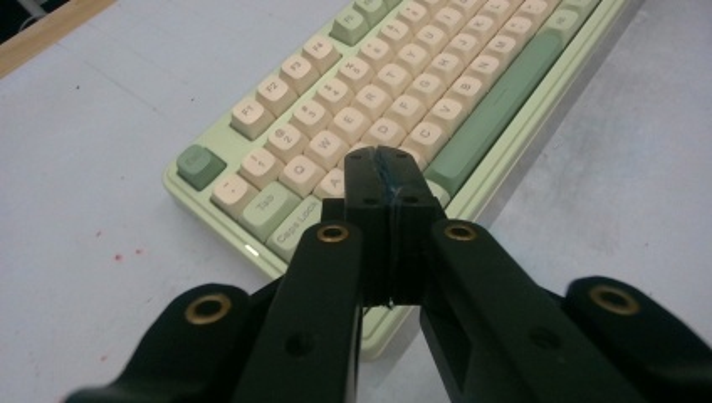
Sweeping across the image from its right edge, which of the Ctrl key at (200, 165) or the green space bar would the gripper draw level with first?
The green space bar.
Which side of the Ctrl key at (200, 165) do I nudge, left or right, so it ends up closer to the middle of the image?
Left.
